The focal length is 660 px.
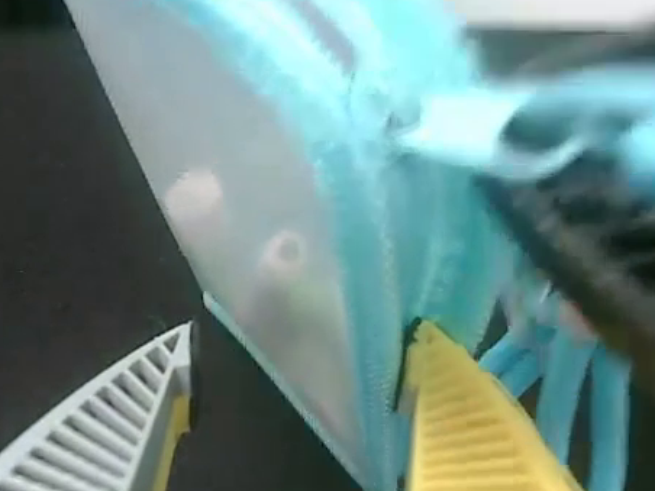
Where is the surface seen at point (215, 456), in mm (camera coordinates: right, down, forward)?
(-43, 80, 248)

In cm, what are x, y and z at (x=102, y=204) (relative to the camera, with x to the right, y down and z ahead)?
(-11.8, -2.1, 33.7)

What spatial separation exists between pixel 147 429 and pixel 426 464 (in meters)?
0.048

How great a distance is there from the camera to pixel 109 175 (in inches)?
13.98

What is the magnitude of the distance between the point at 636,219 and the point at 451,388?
0.042 metres

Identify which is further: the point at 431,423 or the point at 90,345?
the point at 90,345

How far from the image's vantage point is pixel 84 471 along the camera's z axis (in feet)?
0.323

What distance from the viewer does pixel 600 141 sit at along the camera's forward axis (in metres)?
0.084

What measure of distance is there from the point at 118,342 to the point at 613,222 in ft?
0.781

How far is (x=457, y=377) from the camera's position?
4.33 inches

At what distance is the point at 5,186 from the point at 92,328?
0.111 m

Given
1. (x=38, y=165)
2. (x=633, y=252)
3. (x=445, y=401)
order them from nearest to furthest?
1. (x=633, y=252)
2. (x=445, y=401)
3. (x=38, y=165)

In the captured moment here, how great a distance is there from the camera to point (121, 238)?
0.322 meters

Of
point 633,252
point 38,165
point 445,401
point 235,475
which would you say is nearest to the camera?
point 633,252

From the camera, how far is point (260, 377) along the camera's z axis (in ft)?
0.902

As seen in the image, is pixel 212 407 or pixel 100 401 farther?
pixel 212 407

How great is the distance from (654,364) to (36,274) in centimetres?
28.2

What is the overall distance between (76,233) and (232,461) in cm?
14.4

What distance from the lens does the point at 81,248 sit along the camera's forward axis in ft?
1.027

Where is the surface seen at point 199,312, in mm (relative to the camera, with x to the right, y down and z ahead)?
(-58, 30, 296)

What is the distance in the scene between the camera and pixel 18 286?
0.290 meters

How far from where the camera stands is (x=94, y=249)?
1.029ft

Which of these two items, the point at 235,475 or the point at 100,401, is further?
the point at 235,475
